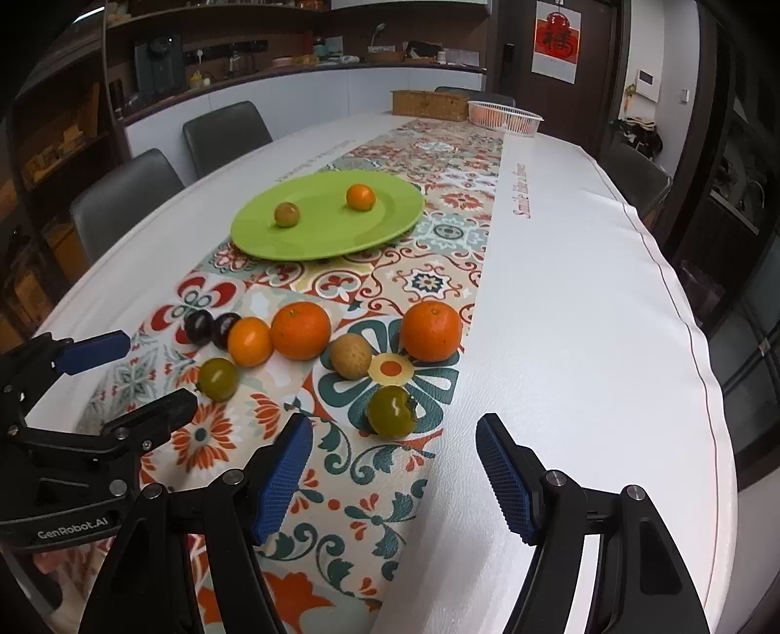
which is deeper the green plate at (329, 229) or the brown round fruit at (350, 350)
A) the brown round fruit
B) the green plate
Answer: B
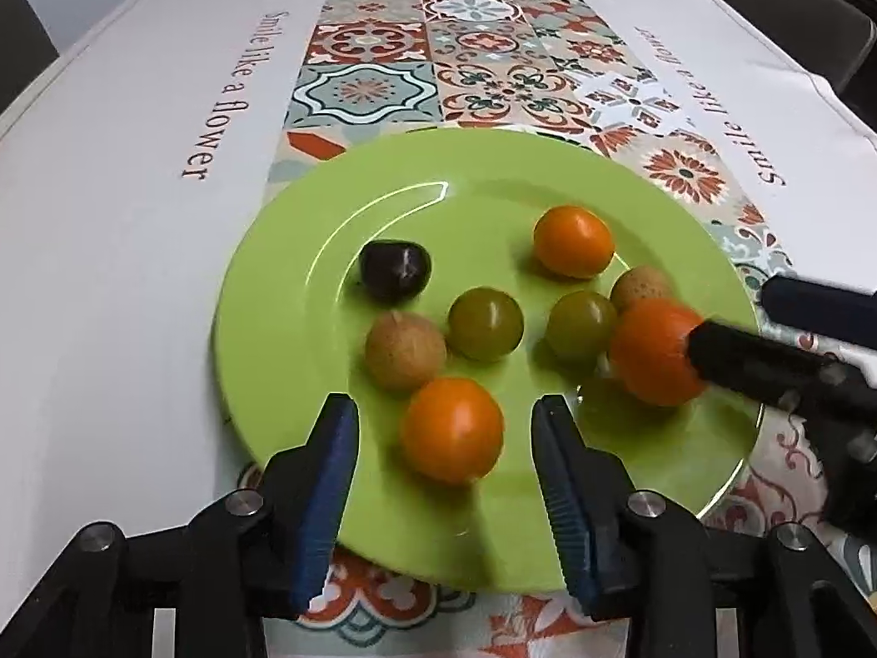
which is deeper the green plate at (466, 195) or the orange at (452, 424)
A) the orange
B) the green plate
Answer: B
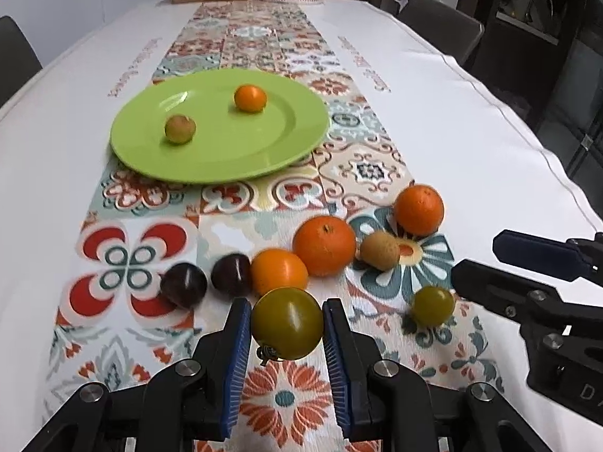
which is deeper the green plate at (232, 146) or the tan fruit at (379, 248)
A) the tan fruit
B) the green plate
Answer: B
